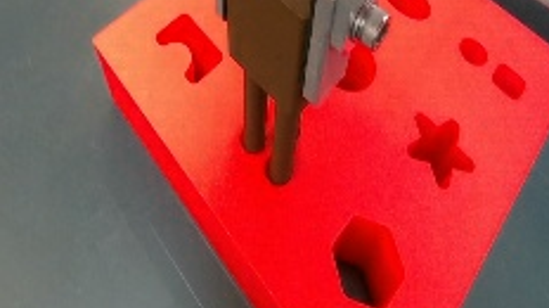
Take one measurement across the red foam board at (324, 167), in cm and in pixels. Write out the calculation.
Actual span ≈ 23.9 cm
Edge pixels: (214, 244), (526, 28)
Span in the image = √((526 − 214)² + (244 − 28)²) = 379 px
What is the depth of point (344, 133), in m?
0.214
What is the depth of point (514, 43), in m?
0.251
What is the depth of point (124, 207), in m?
0.240
